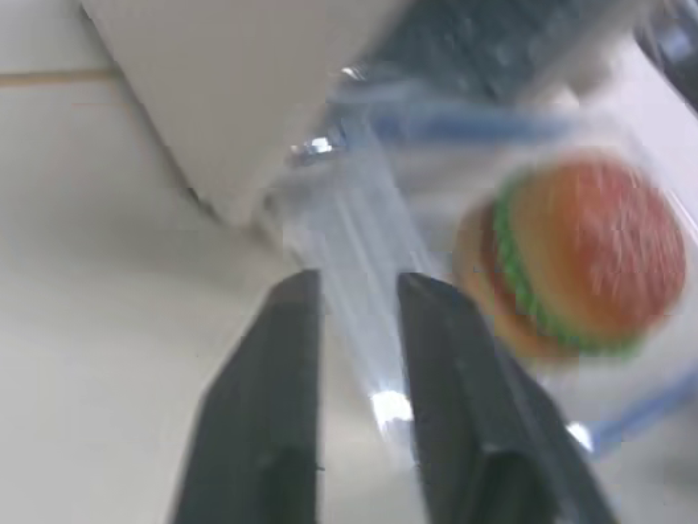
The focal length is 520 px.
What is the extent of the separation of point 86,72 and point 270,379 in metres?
0.230

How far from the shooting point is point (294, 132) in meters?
0.169

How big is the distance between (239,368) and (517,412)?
0.117 feet

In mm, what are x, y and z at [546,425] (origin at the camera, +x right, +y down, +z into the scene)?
(24, 20, 63)

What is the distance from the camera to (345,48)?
0.143m

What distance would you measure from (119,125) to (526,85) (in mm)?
209

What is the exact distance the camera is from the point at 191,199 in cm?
22.6

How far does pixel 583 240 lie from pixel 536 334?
44 mm

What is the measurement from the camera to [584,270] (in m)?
0.204

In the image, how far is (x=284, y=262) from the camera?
0.230 meters

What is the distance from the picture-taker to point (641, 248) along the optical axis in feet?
0.683

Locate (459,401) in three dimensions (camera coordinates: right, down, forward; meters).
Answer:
(0.014, 0.017, 0.066)

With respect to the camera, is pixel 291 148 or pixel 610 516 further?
pixel 291 148

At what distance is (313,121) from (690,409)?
28.0cm

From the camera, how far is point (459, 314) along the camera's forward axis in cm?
7.8

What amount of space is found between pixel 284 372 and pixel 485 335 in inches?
1.11

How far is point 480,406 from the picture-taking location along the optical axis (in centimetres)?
6.3

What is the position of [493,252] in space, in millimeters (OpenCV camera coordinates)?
(61, -4, 222)

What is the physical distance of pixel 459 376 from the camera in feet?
0.221
